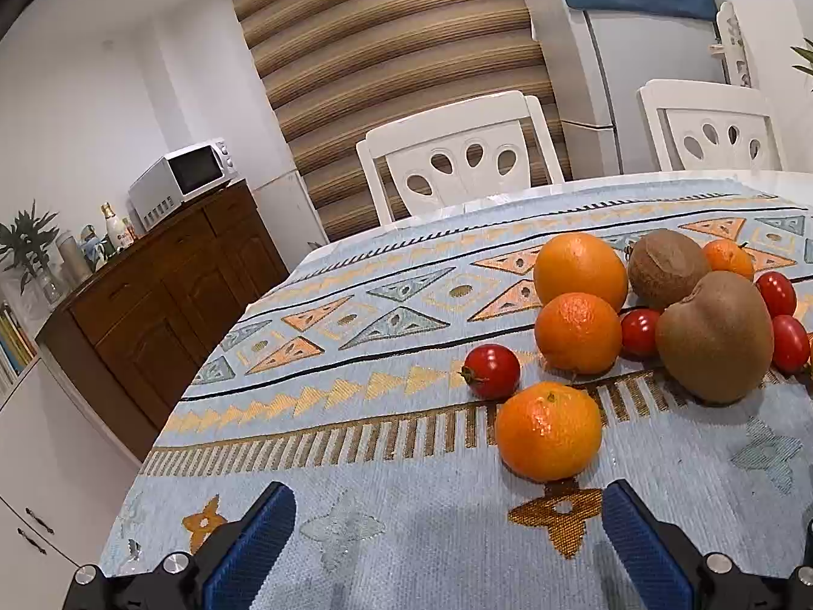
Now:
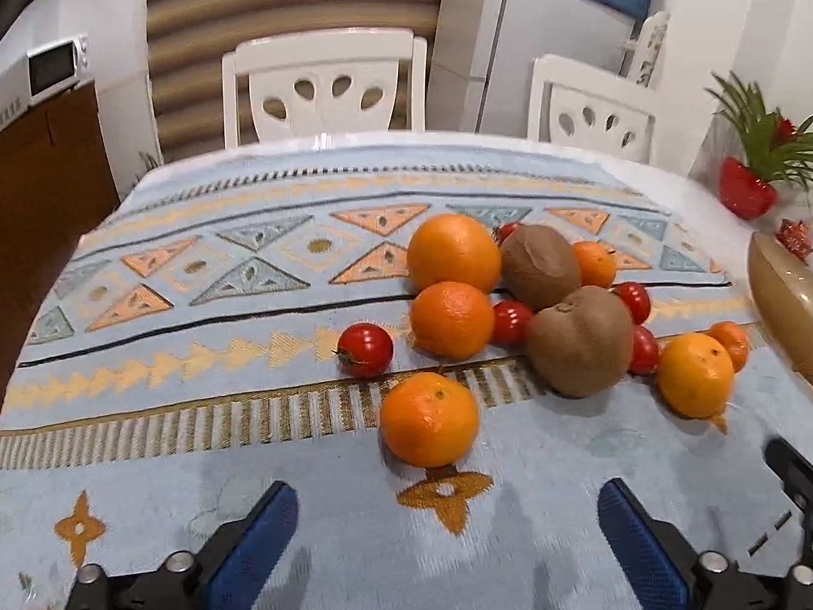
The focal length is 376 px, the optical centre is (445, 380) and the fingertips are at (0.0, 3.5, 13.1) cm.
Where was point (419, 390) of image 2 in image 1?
[532, 396]
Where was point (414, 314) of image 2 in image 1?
[537, 331]
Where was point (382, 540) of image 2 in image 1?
[486, 560]
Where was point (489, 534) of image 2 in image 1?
[605, 559]
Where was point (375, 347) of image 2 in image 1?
[499, 366]
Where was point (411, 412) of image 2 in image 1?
[522, 418]
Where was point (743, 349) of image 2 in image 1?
out of view
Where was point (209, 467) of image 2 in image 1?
[331, 479]
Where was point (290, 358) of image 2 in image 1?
[425, 387]
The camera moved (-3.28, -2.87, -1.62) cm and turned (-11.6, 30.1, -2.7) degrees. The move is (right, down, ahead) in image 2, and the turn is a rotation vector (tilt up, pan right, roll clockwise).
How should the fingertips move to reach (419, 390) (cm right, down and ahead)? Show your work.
In image 1: (532, 396)
Lens distortion: small
Corrected for the turn = (532, 396) rotated by (11.6, -30.1, 2.7) degrees = (330, 316)
Shift in x = 330 - 419 = -89 px
Pixels from centre = 330 - 445 = -115 px
Depth = (focal length * move right - pixels from centre * move ahead) / shift = (376 * (-3.28) - (-115) * (-1.62)) / (-89) = (-1233.28 - 186.3) / (-89) = -1419.58 / (-89) = 16.0 cm
Right of the camera = (x - centre x) * depth / focal length = (419 - 445) * 16.0 / 376 = -1.1 cm
Down from the camera = (y - centre y) * depth / focal length = (390 - 380) * 16.0 / 376 = 0.4 cm
From the fingertips = (right, down, depth) - fingertips = (-1.1, 0.4, 16.0) - (0.0, 3.5, 13.1) = (-1.1, -3.1, 2.9) cm
Between the fingers? no
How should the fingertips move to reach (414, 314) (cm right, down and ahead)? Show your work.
In image 1: (537, 331)
Lens distortion: small
Corrected for the turn = (537, 331) rotated by (11.6, -30.1, 2.7) degrees = (338, 247)
Shift in x = 338 - 414 = -76 px
Pixels from centre = 338 - 445 = -107 px
Depth = (focal length * move right - pixels from centre * move ahead) / shift = (376 * (-3.28) - (-107) * (-1.62)) / (-76) = (-1233.28 - 173.34) / (-76) = -1406.62 / (-76) = 18.5 cm
Right of the camera = (x - centre x) * depth / focal length = (414 - 445) * 18.5 / 376 = -1.5 cm
Down from the camera = (y - centre y) * depth / focal length = (314 - 380) * 18.5 / 376 = -3.2 cm
From the fingertips = (right, down, depth) - fingertips = (-1.5, -3.2, 18.5) - (0.0, 3.5, 13.1) = (-1.5, -6.7, 5.4) cm
Between the fingers? no
